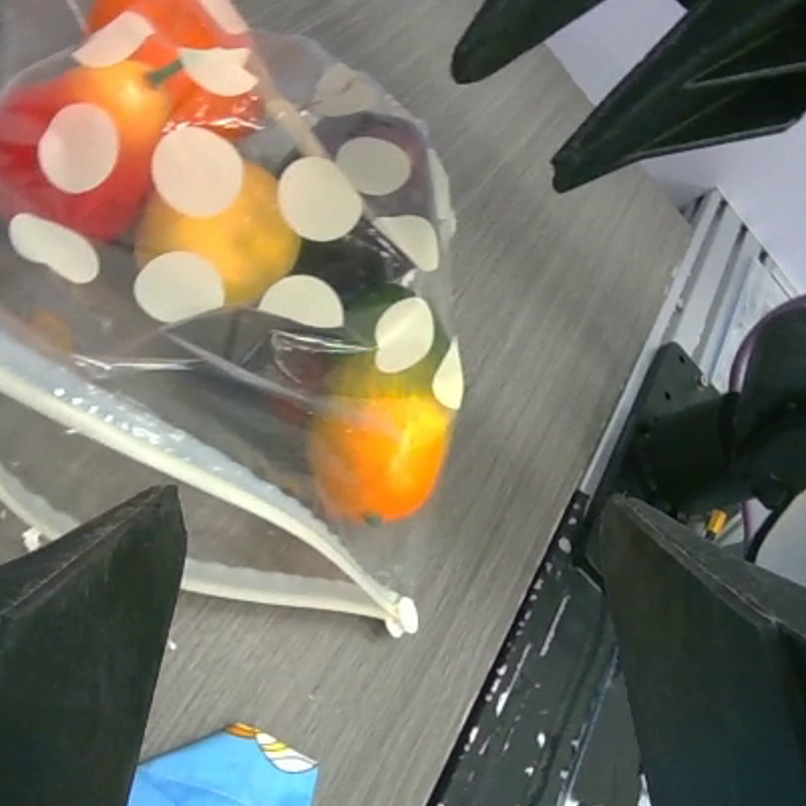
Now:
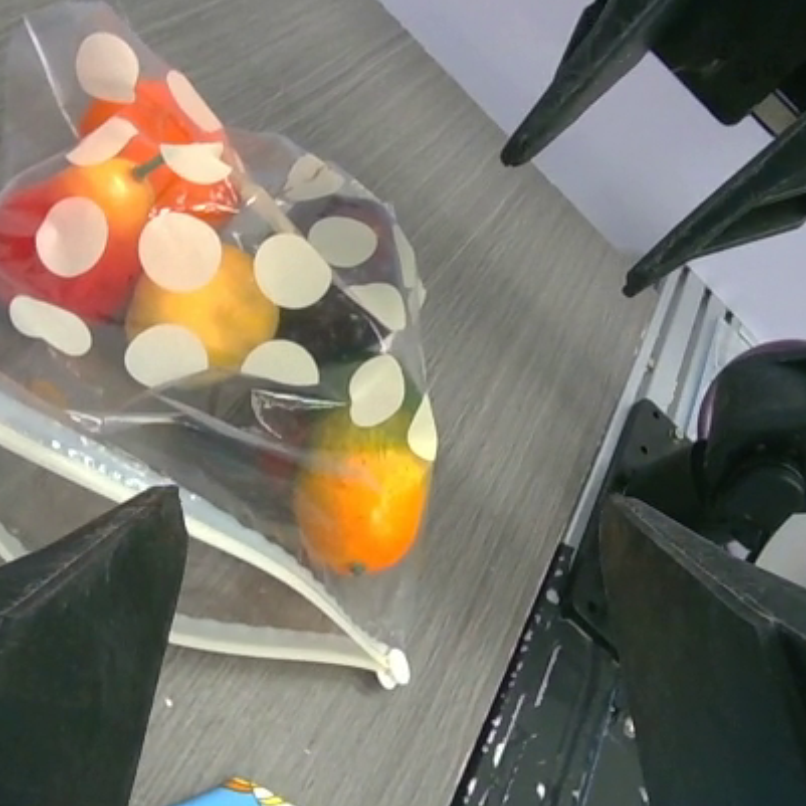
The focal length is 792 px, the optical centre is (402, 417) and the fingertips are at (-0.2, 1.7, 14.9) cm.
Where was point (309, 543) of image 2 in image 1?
[325, 494]
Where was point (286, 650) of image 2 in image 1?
[294, 597]
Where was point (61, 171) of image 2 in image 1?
[67, 72]
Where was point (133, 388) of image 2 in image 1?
[144, 323]
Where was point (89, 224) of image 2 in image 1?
[98, 134]
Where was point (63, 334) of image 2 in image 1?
[68, 259]
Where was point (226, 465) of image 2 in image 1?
[241, 413]
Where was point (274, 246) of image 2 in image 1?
[300, 170]
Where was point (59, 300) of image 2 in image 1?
[64, 219]
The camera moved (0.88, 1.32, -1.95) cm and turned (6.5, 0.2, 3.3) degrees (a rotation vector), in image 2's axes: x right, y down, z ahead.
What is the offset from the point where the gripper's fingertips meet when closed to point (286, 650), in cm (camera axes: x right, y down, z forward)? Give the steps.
In image 1: (294, 597)
Lens distortion: small
Without the rotation = (294, 597) rotated by (-6.5, -0.2, -3.3) degrees = (301, 701)
Parallax in y = 701 - 650 = 51 px
Pixels from centre = 701 - 417 = 284 px
Depth = (focal length · move down - pixels from centre · move ahead) / parallax = (792 · 1.32 - 284 · (-1.95)) / 51 = (1045.44 - (-553.8)) / 51 = 1599.24 / 51 = 31.4 cm
Right of the camera = (x - centre x) · depth / focal length = (286 - 402) · 31.4 / 792 = -4.6 cm
Down from the camera = (y - centre y) · depth / focal length = (650 - 417) · 31.4 / 792 = 9.2 cm
Offset = (right, down, depth) - fingertips = (-4.6, 9.2, 31.4) - (-0.2, 1.7, 14.9) = (-4.4, 7.5, 16.5) cm
Between the fingers? no
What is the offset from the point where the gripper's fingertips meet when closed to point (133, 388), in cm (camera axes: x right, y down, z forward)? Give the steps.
In image 1: (144, 323)
Lens distortion: small
Without the rotation = (144, 323) rotated by (-6.5, -0.2, -3.3) degrees = (140, 428)
Parallax in y = 428 - 388 = 40 px
Pixels from centre = 428 - 417 = 11 px
Depth = (focal length · move down - pixels from centre · move ahead) / parallax = (792 · 1.32 - 11 · (-1.95)) / 40 = (1045.44 - (-21.45)) / 40 = 1066.89 / 40 = 26.7 cm
Right of the camera = (x - centre x) · depth / focal length = (133 - 402) · 26.7 / 792 = -9.1 cm
Down from the camera = (y - centre y) · depth / focal length = (388 - 417) · 26.7 / 792 = -1.0 cm
Offset = (right, down, depth) - fingertips = (-9.1, -1.0, 26.7) - (-0.2, 1.7, 14.9) = (-8.9, -2.7, 11.8) cm
Between the fingers? no
